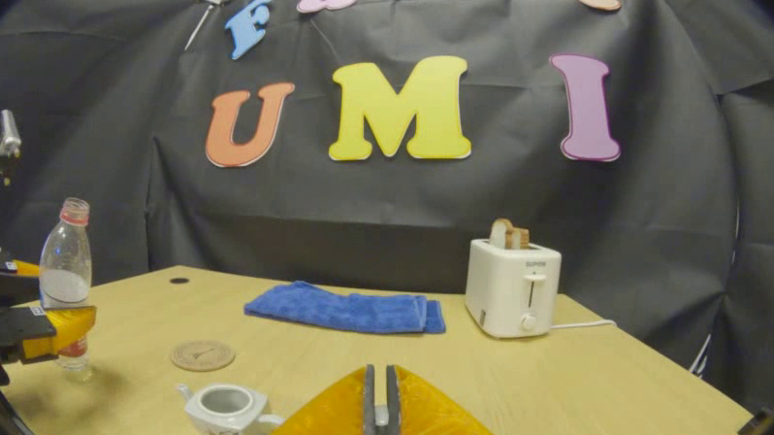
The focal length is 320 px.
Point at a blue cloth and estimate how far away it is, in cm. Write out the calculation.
Location: (296, 302)
Opposite edges: (257, 297), (443, 320)
Apparent size = sqrt((443 - 257)^2 + (320 - 297)^2) = 187 px
Actual size: about 36.1 cm
Distance from the camera = focal length * actual size / apparent size = 320 * 36.1 / 187 = 61.8 cm
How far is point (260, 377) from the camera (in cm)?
35.5
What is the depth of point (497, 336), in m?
0.489
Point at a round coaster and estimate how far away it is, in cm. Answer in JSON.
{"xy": [201, 355], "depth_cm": 37.7}
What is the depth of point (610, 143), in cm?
54.5
